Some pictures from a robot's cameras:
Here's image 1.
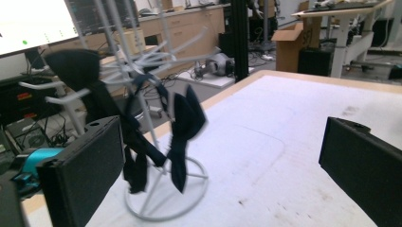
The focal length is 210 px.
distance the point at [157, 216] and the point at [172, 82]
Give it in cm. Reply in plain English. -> I'd say 253.0cm.
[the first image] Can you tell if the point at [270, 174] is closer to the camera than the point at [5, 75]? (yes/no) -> Yes
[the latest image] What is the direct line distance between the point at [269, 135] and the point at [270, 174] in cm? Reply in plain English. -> Around 11.3cm, point to point.
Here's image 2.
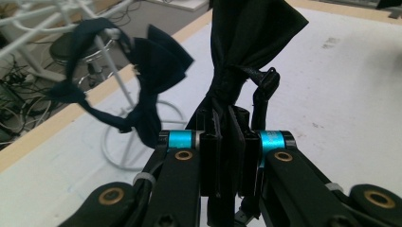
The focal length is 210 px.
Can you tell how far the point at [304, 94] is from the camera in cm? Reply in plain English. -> Estimated at 35.1cm.
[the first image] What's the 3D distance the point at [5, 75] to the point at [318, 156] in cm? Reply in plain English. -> ~301.0cm
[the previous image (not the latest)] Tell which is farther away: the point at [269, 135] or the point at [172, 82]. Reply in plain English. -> That's the point at [172, 82].
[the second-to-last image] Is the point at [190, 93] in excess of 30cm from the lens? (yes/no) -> No
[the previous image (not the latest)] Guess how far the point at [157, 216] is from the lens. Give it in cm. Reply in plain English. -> That's 29.3cm.
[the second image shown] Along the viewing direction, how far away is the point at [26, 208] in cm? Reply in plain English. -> It's 27.0cm away.
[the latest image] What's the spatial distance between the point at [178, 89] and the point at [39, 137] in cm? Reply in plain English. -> approx 26.6cm
